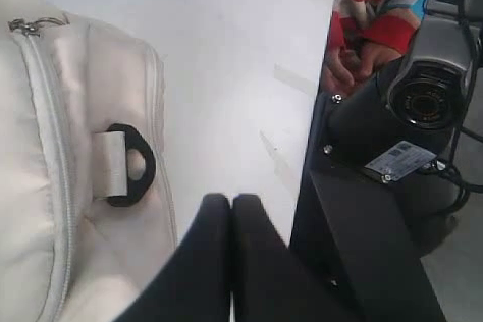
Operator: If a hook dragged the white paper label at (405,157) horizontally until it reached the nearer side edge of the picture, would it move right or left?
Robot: right
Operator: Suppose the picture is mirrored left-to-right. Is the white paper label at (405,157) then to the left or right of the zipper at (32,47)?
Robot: left
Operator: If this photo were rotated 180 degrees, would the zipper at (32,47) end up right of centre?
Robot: yes
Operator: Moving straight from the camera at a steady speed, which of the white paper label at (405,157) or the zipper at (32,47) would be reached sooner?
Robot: the zipper
